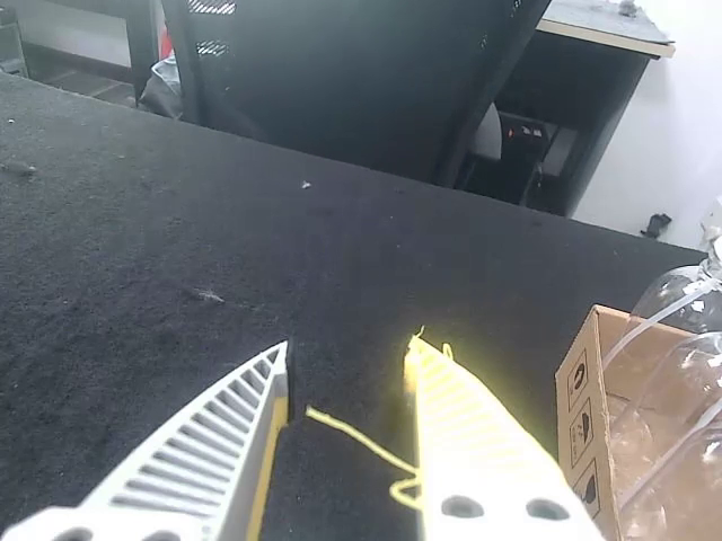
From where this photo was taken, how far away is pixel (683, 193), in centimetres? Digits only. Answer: 150.2
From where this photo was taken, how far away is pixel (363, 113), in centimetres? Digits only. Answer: 67.9
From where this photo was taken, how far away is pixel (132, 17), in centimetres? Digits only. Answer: 134.5
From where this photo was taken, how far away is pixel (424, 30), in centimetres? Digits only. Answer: 59.2
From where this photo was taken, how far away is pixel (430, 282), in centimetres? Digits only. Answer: 34.1
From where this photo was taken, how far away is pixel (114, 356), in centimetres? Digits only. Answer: 25.7
